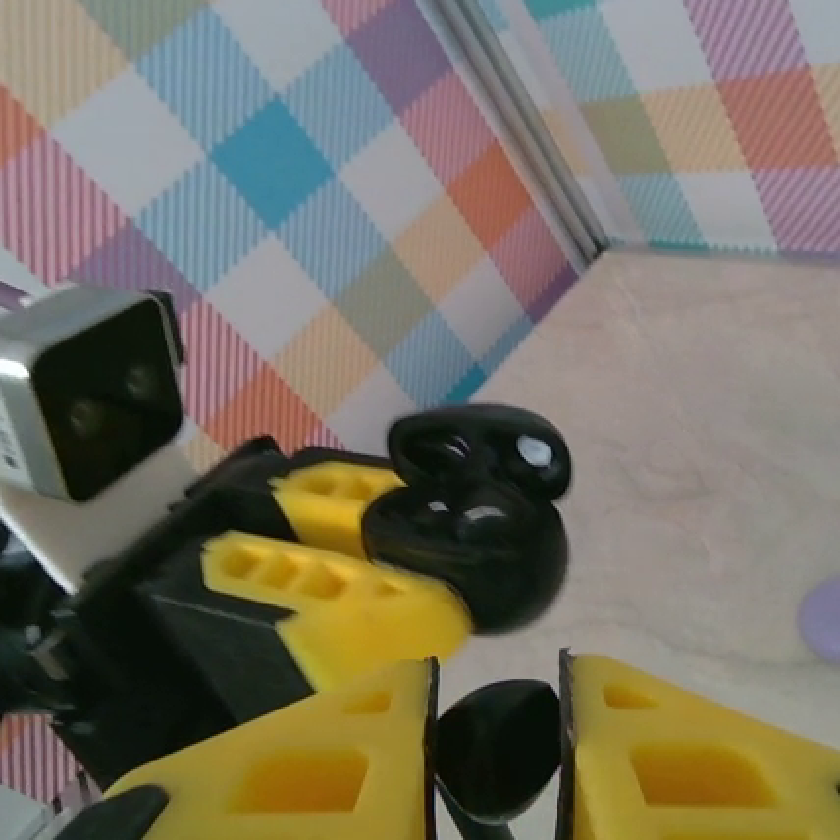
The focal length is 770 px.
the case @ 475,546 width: 4.7 cm
